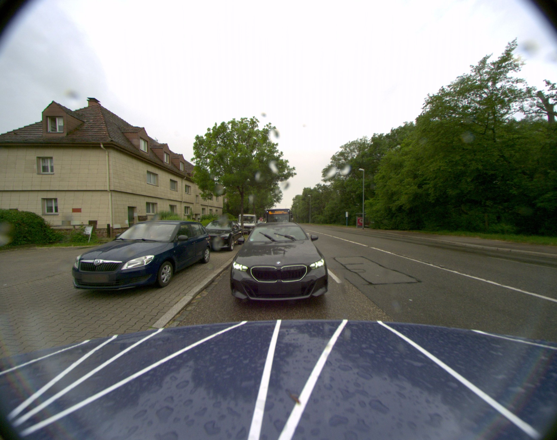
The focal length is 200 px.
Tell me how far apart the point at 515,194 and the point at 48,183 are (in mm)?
30316

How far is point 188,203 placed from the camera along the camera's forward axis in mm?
24661

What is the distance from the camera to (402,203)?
911 inches

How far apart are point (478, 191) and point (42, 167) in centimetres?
3146

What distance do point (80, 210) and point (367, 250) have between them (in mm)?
17965

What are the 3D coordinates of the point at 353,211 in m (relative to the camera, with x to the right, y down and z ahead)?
(17.69, -2.67, 46.71)

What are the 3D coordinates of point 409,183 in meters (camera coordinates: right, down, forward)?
(14.37, -4.27, 21.68)

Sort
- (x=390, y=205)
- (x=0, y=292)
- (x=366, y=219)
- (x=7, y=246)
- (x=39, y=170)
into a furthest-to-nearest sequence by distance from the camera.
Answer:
(x=366, y=219)
(x=390, y=205)
(x=39, y=170)
(x=7, y=246)
(x=0, y=292)

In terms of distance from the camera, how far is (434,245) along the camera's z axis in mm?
12641

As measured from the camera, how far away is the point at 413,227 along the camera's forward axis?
25432mm

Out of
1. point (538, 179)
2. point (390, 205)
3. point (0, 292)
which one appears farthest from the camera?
point (390, 205)

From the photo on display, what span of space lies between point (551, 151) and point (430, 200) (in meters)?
8.63

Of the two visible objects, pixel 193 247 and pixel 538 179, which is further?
pixel 538 179

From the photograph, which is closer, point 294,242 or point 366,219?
point 294,242

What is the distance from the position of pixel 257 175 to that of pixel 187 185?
1520 cm

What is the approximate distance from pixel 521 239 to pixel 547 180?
3.92 meters

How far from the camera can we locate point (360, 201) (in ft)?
170

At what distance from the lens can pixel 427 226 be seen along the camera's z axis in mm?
22305

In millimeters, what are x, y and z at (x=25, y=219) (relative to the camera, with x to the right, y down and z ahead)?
(-13911, -151, 10712)

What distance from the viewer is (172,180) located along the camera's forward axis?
20526 mm

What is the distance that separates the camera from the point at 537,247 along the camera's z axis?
10805 millimetres

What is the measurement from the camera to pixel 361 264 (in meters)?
7.06

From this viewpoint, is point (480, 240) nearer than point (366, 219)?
Yes
